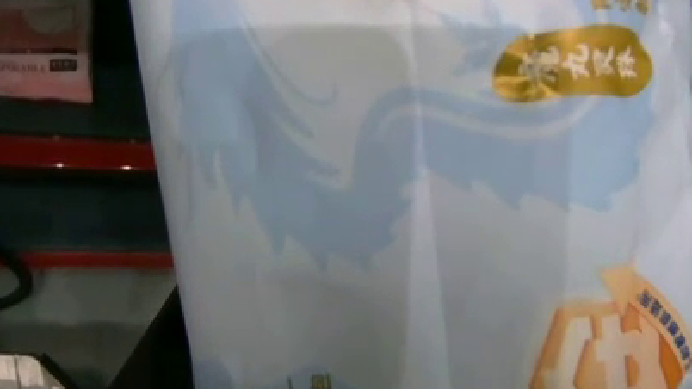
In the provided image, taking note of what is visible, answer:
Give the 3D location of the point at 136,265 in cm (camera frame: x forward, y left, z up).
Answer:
(107.7, 39.8, -13.7)

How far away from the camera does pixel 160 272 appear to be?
109.3 cm

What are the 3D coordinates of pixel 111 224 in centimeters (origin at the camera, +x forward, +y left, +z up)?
(102.9, 42.6, -5.6)

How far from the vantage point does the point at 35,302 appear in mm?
1035

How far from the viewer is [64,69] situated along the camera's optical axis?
2.124ft

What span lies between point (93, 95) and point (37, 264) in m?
0.503

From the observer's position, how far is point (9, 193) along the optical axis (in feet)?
3.274

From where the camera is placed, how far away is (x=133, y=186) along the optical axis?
1048 mm

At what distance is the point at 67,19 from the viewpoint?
664mm

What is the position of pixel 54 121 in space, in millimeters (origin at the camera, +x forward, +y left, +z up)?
(660, 338, 84)

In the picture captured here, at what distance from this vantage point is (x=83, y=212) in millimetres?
1021

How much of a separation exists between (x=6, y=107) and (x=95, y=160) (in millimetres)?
110

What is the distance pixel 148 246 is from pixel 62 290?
18.2 centimetres

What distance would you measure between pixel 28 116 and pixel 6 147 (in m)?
0.045

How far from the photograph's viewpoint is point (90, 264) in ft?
3.464

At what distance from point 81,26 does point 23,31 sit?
0.062 m

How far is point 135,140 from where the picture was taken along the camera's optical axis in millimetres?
686
